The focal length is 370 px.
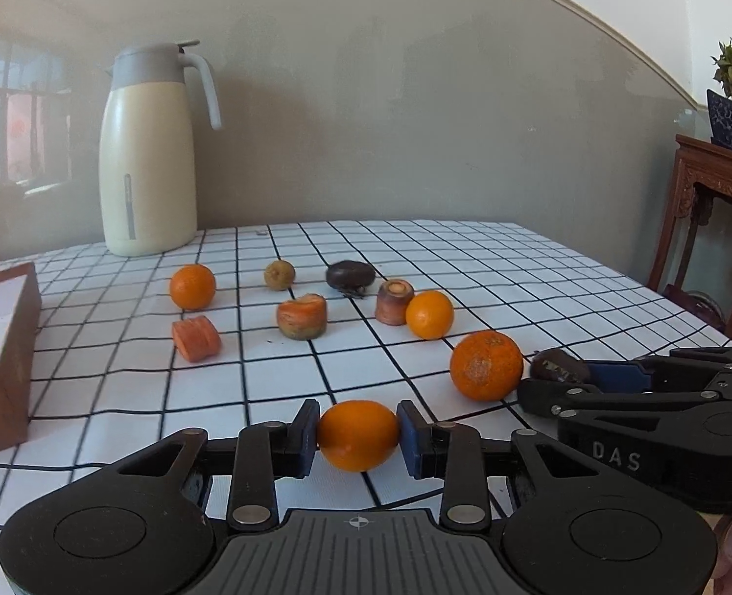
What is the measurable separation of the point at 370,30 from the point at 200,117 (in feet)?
1.018

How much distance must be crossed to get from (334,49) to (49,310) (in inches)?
21.15

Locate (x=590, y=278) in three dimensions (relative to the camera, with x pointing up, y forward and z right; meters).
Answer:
(0.031, 0.438, 0.309)

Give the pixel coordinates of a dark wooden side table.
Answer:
(685,196)

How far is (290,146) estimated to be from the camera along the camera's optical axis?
53.5 cm

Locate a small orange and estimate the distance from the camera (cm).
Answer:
(358, 436), 12.2 cm

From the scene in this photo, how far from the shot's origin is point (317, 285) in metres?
0.346

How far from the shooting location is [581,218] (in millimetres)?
792

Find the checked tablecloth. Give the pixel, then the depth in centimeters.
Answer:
(482, 267), 43.2 centimeters

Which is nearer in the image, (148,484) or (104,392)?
(148,484)

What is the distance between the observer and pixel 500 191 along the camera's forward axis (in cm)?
68.9

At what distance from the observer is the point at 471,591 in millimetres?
39

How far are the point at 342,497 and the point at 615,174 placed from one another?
1.032 metres

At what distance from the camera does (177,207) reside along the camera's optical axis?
411 mm

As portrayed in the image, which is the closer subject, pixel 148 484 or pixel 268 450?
pixel 148 484

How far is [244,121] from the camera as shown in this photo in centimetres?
49.6

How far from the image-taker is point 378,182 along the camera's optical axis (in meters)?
0.605

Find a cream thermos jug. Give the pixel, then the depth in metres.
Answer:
(149, 154), 0.356 metres

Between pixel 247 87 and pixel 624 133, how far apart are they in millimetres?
933

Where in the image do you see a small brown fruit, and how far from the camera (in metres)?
(279, 275), 0.316 metres

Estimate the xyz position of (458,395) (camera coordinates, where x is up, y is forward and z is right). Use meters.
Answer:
(-0.058, 0.207, 0.055)

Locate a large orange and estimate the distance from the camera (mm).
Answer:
(485, 366), 187 mm

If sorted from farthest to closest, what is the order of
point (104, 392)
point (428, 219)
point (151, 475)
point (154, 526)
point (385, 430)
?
point (428, 219) > point (104, 392) > point (385, 430) > point (151, 475) > point (154, 526)
